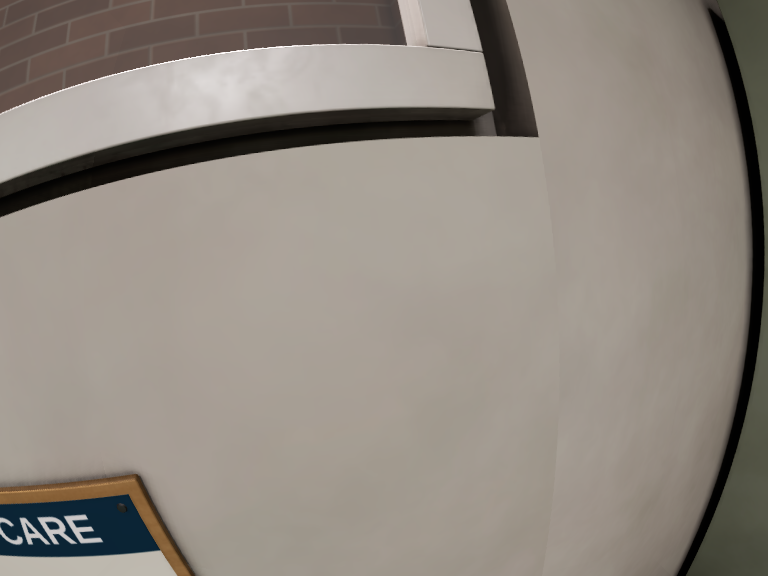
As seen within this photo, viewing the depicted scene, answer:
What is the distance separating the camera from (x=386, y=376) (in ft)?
0.771

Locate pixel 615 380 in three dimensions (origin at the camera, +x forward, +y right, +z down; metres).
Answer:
(0.324, 0.230, 0.092)

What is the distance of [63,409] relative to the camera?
16.4 cm

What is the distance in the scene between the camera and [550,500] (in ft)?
1.028

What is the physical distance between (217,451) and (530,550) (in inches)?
13.12

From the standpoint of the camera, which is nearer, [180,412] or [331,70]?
[180,412]

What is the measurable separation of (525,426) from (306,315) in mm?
200

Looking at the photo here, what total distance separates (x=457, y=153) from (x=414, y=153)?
3.1cm

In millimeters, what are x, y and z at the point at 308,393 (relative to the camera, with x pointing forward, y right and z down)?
(218, -45, 63)

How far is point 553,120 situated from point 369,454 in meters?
0.284

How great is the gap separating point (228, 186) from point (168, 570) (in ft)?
0.857

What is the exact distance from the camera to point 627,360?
328 millimetres

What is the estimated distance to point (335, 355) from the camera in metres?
0.222

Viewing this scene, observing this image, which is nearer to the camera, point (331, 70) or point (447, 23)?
point (331, 70)

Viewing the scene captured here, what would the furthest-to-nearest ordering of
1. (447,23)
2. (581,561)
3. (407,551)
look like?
1. (581,561)
2. (407,551)
3. (447,23)

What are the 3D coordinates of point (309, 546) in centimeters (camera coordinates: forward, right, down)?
(22.9, -5.4, 18.7)

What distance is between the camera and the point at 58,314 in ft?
0.528

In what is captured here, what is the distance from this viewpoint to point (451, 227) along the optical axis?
0.786 feet

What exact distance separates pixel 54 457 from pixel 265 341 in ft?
0.556

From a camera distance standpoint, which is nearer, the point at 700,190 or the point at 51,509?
the point at 51,509

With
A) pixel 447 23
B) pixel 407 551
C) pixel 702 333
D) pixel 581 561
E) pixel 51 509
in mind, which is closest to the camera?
pixel 51 509

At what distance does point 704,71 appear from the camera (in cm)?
37.5

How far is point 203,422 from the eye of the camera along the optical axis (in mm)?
198
